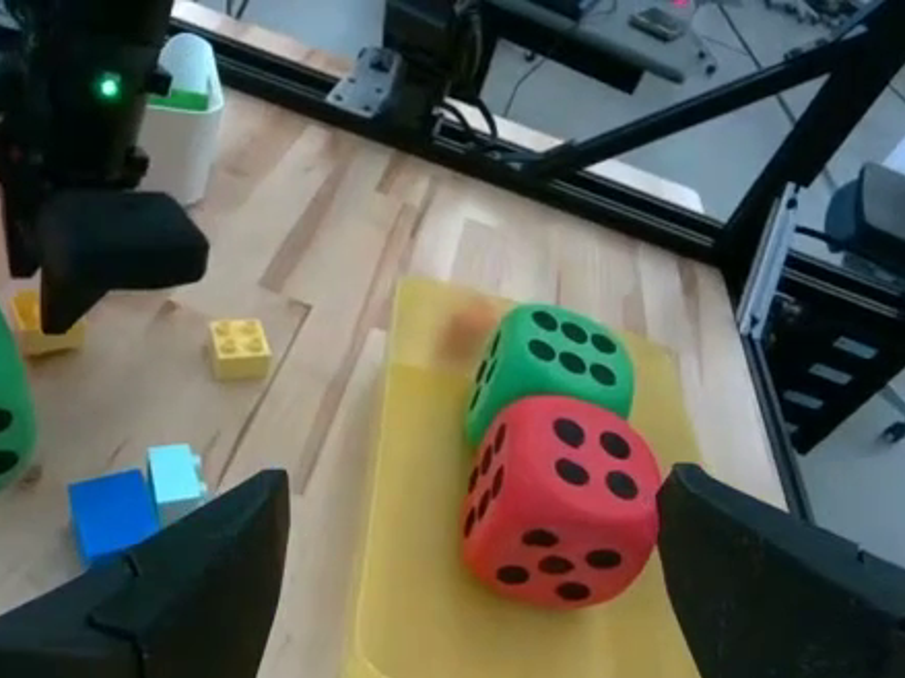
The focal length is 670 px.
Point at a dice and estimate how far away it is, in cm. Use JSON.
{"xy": [559, 507], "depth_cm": 30.1}
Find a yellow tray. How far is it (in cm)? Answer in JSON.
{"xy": [473, 666], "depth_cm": 32.3}
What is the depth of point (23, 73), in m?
0.271
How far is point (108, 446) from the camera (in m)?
0.351
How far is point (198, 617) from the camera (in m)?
0.072
